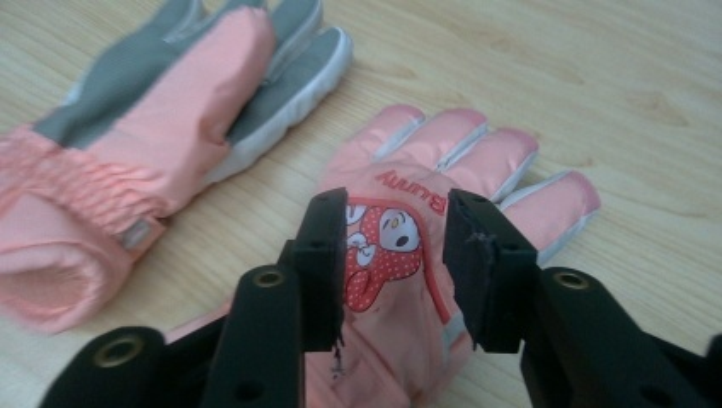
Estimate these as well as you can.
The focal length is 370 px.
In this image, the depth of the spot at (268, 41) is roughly 0.171 m.
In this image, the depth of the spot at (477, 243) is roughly 0.080 m.
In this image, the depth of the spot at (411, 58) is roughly 0.240 m.
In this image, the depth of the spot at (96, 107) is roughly 0.161 m.
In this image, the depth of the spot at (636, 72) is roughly 0.249 m.
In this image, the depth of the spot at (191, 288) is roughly 0.171 m.
